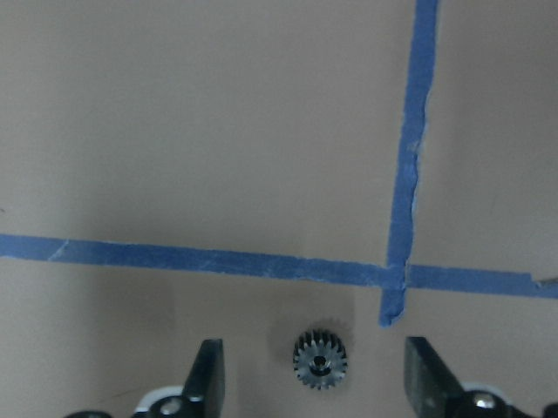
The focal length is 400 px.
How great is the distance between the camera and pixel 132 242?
6.62 inches

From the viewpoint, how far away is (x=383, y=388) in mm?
174

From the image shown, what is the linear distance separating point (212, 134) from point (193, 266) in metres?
0.055

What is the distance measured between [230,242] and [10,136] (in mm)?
99

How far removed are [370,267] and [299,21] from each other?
3.99 inches

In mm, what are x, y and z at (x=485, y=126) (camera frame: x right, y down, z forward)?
(80, -33, 158)

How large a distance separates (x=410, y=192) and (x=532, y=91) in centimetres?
6.0

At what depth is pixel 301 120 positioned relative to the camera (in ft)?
0.523

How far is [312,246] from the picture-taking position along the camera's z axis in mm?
166

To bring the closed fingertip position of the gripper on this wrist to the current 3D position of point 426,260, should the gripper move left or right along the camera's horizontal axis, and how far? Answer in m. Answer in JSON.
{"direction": "right", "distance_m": 0.047}

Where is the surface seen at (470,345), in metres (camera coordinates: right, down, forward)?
(0.080, 0.057, 0.170)

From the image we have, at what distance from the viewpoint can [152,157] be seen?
0.535 feet

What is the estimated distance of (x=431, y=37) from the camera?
0.154 metres

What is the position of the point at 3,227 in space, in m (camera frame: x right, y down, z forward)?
(-0.117, 0.007, 0.169)

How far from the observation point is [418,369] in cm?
13.5

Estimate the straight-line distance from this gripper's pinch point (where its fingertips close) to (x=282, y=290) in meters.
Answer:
0.028

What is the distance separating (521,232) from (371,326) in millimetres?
71

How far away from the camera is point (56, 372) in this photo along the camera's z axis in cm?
17.7

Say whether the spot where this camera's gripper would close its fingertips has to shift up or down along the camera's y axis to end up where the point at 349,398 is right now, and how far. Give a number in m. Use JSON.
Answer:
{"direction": "down", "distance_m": 0.024}

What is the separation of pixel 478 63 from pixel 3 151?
192mm

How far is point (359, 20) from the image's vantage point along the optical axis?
6.05 inches

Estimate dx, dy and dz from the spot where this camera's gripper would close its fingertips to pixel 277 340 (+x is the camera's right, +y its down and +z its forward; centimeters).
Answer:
(-1.4, -0.2, 1.2)
